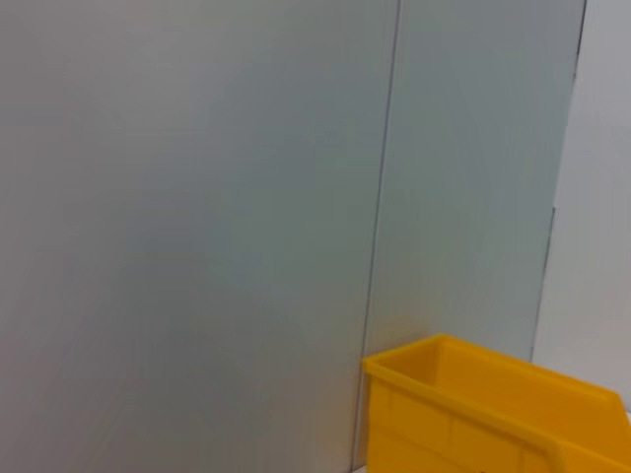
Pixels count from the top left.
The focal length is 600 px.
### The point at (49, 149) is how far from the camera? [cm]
33.7 cm

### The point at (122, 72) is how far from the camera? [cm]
35.7 cm

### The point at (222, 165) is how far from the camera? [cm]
41.7 cm

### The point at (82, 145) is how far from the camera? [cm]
34.8 cm

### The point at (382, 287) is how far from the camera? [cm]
57.5 cm

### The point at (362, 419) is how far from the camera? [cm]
58.4 cm

